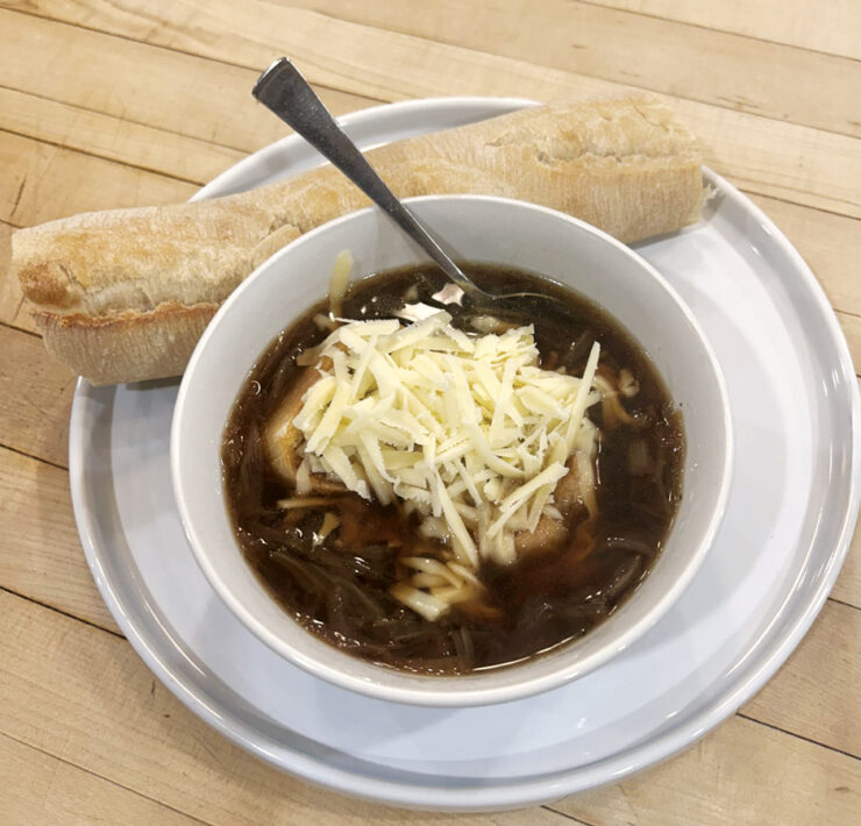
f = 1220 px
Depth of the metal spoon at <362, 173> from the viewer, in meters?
0.356 meters
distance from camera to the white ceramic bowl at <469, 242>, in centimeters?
36.0 centimeters
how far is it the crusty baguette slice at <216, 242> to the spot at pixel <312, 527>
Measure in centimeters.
9.2 centimeters
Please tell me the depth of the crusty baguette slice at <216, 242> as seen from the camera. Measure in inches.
14.5 inches
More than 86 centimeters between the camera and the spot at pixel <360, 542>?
nope
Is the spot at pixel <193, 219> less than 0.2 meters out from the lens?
nope
